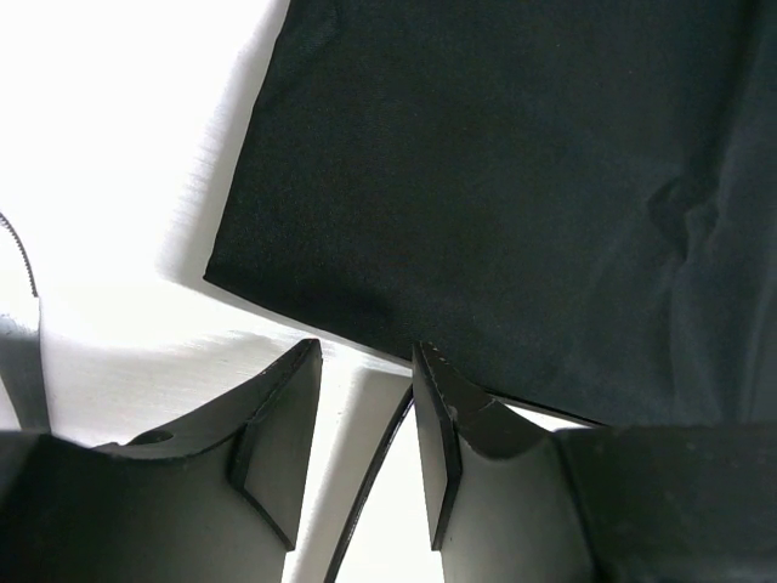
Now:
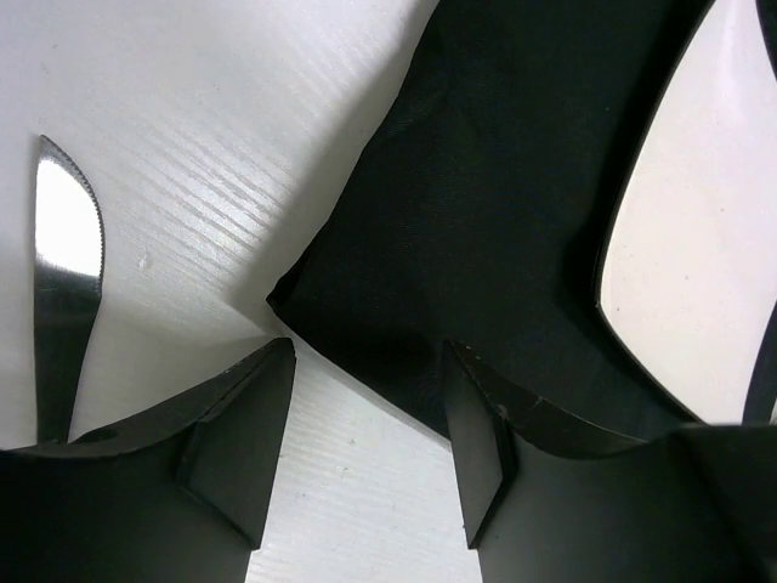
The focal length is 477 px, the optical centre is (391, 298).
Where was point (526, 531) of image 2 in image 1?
on the gripper
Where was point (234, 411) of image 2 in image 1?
on the gripper
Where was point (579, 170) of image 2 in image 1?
[532, 63]
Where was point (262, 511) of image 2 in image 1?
on the gripper
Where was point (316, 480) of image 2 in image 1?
hidden
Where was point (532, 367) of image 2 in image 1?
[523, 282]
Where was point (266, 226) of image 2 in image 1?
[192, 203]
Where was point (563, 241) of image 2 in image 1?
[530, 143]
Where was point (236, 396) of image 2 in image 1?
on the gripper
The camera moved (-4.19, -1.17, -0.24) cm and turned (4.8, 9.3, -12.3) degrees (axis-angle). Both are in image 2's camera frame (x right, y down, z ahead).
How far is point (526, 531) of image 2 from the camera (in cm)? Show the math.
In image 1: it moves with the camera, so can't triangulate
Depth by eye ≈ 6.4 cm
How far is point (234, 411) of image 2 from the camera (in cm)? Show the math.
In image 1: it moves with the camera, so can't triangulate
Depth by eye ≈ 9.2 cm
